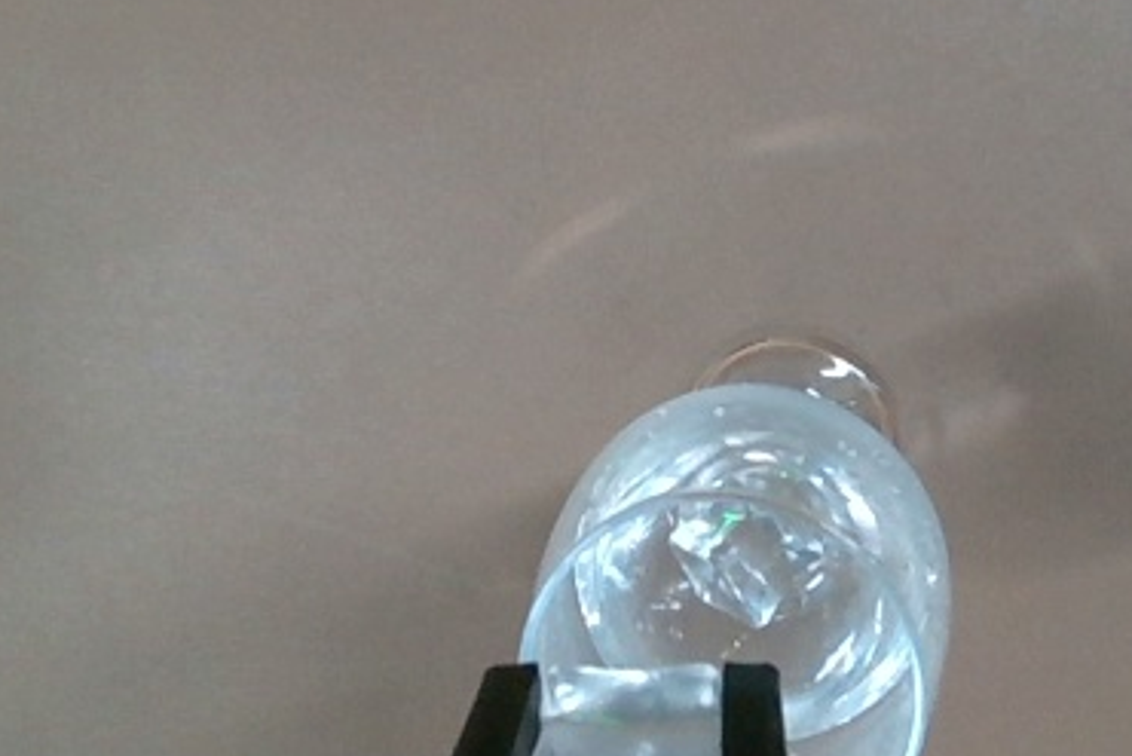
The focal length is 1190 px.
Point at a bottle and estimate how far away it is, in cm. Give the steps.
Location: (751, 524)
Edge pixels: (529, 617), (945, 607)
Size in the image = √((945 − 529)² + (617 − 607)²) = 416 px
True size ≈ 6.8 cm
Distance = focal length × true size ÷ size in the image = 1190 × 6.8 ÷ 416 = 19.5 cm
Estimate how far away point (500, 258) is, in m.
0.381
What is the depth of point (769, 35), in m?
0.365
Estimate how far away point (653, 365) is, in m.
0.377
